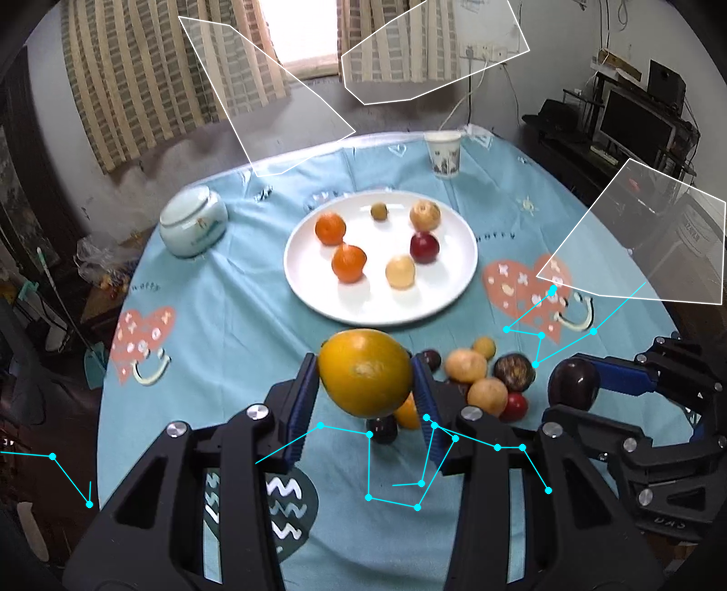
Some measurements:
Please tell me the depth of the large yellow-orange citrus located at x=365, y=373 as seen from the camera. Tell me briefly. Looks like 10.2 centimeters.
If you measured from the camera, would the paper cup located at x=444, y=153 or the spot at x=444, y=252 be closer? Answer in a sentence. The spot at x=444, y=252 is closer.
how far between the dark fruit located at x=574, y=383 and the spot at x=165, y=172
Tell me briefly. Close to 137.8 centimeters.
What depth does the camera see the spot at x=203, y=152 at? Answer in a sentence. It's roughly 92.5 centimeters from the lens.
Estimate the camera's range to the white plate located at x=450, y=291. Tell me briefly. 31.6 centimeters.
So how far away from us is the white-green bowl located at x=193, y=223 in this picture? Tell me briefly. Estimated at 39.0 centimeters.
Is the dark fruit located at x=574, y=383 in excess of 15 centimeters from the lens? No
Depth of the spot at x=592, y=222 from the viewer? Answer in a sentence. It's 38.7 centimeters away.
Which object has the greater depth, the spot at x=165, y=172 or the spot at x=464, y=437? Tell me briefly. The spot at x=165, y=172, I'd say.
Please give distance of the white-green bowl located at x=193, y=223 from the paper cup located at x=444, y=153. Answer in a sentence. My estimate is 45.9 centimeters.
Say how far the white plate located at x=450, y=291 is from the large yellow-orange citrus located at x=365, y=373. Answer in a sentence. They're about 23.8 centimeters apart.
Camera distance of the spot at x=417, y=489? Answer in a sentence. Its depth is about 20.2 centimeters.
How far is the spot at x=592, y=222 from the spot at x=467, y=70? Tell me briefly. Roughly 91.8 centimeters.
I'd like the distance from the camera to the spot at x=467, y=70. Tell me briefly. 85.2 centimeters, roughly.
